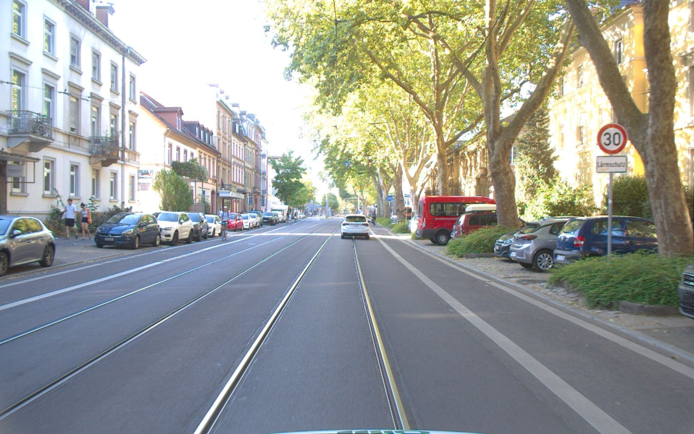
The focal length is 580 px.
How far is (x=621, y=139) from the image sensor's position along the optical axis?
44.9 feet

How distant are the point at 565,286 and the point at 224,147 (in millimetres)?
70083

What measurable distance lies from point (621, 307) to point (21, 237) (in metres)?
14.6

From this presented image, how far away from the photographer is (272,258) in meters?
19.9

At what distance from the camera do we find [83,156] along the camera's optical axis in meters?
34.0

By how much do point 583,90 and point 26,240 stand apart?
3671 centimetres

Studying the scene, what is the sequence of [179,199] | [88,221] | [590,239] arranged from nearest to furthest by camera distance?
[590,239] → [88,221] → [179,199]

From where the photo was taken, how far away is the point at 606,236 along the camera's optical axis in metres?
14.1

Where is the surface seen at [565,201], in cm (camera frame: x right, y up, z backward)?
(1331, 72, -3653)

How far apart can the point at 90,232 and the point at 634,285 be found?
25384 millimetres

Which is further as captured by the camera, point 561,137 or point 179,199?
point 179,199

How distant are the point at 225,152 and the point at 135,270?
6405 cm

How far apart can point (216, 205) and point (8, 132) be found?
150ft

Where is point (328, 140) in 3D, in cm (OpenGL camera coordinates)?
(-287, 805, -6804)

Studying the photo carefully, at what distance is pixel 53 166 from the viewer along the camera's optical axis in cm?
3070

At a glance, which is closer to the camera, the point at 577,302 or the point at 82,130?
the point at 577,302

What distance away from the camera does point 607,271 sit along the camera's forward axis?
427 inches

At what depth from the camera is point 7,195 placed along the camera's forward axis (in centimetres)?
2623

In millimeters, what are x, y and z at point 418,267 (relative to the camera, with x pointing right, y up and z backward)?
(1955, -1533, -17310)

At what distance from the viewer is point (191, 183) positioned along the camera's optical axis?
59.4 metres

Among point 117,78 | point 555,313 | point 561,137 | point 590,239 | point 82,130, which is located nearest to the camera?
point 555,313

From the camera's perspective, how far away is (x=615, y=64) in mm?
11849

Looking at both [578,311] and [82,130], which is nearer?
[578,311]
